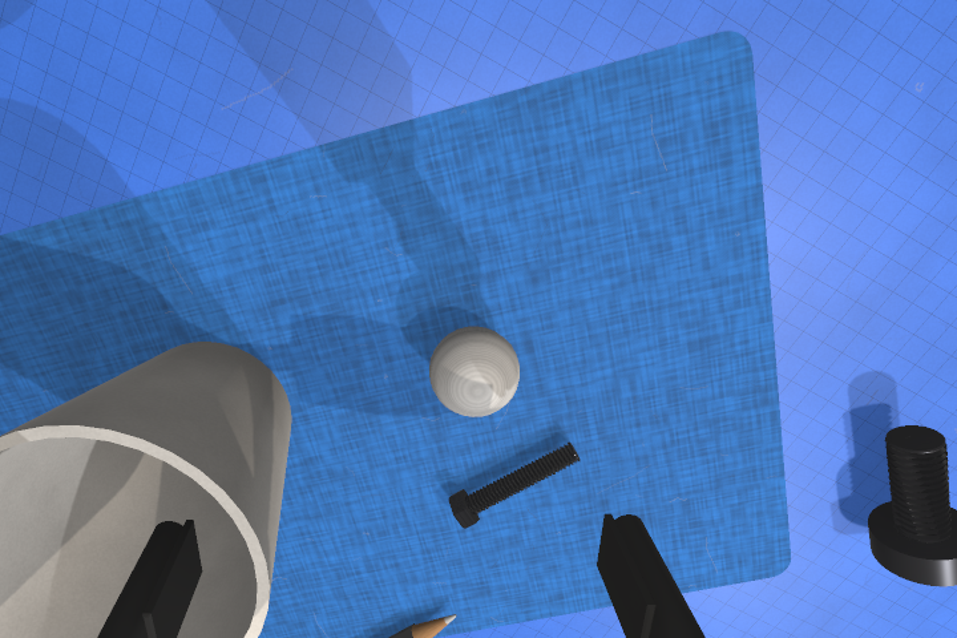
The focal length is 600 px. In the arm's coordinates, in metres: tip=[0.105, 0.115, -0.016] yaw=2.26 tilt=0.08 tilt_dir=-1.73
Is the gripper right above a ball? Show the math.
Ball: pixel (475, 371)
Going straight down, the gripper lands at: (408, 415)
Offset right in the image: about 0.021 m
Offset up in the image: about 0.030 m
Image right, in the arm's axes = (cos(yaw), sin(yaw)) = (cos(2.26), sin(2.26)) = (-0.636, 0.772)
Image up, in the arm's axes = (-sin(yaw), cos(yaw)) = (-0.772, -0.636)
Move = offset right * image right + offset up * image up = 0.021 * (-0.636, 0.772) + 0.030 * (-0.772, -0.636) = (-0.037, -0.003) m
New position = tip + move = (0.105, 0.115) + (-0.037, -0.003) = (0.068, 0.112) m
Distance to move = sqrt((-0.037)^2 + (-0.003)^2) = 0.037 m
Lined up (within 0.02 m)? 0.037 >= 0.02, so no
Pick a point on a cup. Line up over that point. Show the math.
Cup: pixel (104, 501)
Going straight down, the gripper lands at: (408, 415)
Offset right in the image: about -0.099 m
Offset up in the image: about -0.015 m
Image right, in the arm's axes = (cos(yaw), sin(yaw)) = (cos(2.26), sin(2.26)) = (-0.636, 0.772)
Image up, in the arm's axes = (-sin(yaw), cos(yaw)) = (-0.772, -0.636)
Move = offset right * image right + offset up * image up = -0.099 * (-0.636, 0.772) + (-0.015) * (-0.772, -0.636) = (0.075, -0.067) m
New position = tip + move = (0.105, 0.115) + (0.075, -0.067) = (0.180, 0.048) m
Distance to move = sqrt(0.075^2 + (-0.067)^2) = 0.101 m
Lined up to begin with (within 0.02 m)? 0.101 >= 0.02, so no
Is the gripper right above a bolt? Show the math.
Bolt: pixel (509, 485)
Going straight down, the gripper lands at: (408, 415)
Offset right in the image: about 0.036 m
Offset up in the image: about -0.023 m
Image right, in the arm's axes = (cos(yaw), sin(yaw)) = (cos(2.26), sin(2.26)) = (-0.636, 0.772)
Image up, in the arm's axes = (-sin(yaw), cos(yaw)) = (-0.772, -0.636)
Move = offset right * image right + offset up * image up = 0.036 * (-0.636, 0.772) + (-0.023) * (-0.772, -0.636) = (-0.005, 0.042) m
New position = tip + move = (0.105, 0.115) + (-0.005, 0.042) = (0.100, 0.157) m
Distance to move = sqrt((-0.005)^2 + 0.042^2) = 0.042 m
Lined up (within 0.02 m)? 0.042 >= 0.02, so no
